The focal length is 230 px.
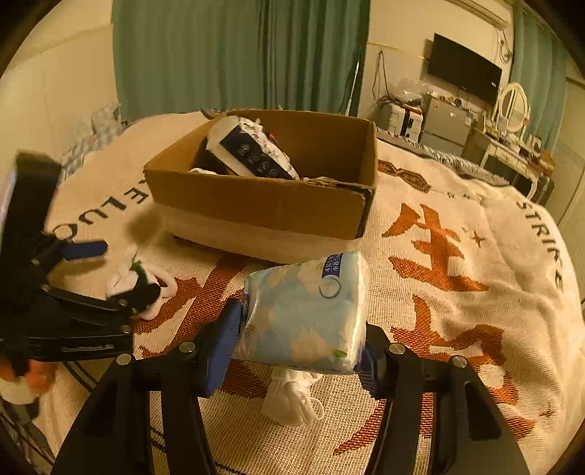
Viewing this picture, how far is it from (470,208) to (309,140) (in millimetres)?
303

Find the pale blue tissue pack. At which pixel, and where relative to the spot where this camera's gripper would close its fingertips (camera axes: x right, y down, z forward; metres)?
[307,311], offset (0.006, -0.009, -0.039)

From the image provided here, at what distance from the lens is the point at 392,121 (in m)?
1.35

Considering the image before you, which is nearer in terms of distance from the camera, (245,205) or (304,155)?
(245,205)

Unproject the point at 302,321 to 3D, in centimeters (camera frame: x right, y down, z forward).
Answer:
(0.4, 3.1, 8.9)

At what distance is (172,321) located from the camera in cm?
18.5

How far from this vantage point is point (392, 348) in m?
0.07

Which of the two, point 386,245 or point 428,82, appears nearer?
point 386,245

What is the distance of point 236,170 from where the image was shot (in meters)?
0.23

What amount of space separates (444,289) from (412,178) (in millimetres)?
233

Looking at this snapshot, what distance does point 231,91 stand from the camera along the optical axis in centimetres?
135.6

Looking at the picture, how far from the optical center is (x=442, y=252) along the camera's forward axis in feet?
0.82

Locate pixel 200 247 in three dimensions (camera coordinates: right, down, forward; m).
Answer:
(-0.106, 0.003, 0.249)

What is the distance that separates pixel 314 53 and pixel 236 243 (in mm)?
2156

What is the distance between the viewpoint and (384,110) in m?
1.48

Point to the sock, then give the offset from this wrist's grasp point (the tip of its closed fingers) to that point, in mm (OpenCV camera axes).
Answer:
(293, 396), offset (0, 61, -8)

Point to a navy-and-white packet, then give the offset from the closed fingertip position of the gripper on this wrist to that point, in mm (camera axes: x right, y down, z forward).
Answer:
[252,154], offset (-43, -137, 102)

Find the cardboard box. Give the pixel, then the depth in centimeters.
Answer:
(263, 216), 17.6 centimeters

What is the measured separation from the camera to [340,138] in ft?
0.93

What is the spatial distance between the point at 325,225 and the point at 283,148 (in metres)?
0.20

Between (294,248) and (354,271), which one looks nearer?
(354,271)
